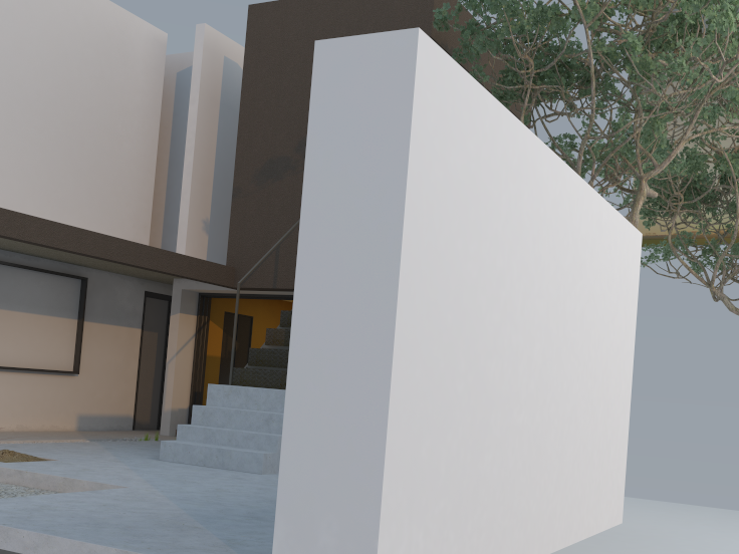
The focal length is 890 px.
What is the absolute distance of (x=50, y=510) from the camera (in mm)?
4892

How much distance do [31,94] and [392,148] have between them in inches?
355

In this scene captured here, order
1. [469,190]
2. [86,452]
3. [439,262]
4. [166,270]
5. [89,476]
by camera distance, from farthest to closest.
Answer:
[166,270] > [86,452] > [89,476] > [469,190] > [439,262]

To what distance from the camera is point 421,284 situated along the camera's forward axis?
3.64 metres

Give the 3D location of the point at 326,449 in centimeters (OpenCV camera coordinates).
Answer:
(-17, 69, 352)

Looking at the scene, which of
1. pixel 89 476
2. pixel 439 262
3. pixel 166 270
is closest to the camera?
pixel 439 262

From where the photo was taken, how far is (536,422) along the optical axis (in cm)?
498

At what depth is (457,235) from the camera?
3.95 meters

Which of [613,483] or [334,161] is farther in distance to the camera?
[613,483]

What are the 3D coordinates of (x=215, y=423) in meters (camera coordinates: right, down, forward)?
(-1.46, 1.38, 8.36)

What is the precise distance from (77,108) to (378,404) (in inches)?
384

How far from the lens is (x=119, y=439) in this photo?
11074mm

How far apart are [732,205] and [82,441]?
1096cm

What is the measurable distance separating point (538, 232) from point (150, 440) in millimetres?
7584

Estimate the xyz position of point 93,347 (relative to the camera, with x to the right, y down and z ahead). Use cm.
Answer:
(-373, 97, 1215)

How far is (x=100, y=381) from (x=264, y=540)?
27.7 feet

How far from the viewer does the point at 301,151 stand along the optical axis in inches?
450

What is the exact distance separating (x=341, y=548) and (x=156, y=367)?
1031 cm

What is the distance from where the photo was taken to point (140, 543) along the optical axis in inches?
162

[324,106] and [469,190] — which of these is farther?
[469,190]

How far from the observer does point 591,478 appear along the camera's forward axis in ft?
19.9

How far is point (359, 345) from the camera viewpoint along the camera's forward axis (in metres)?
3.51

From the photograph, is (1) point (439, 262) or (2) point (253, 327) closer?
(1) point (439, 262)
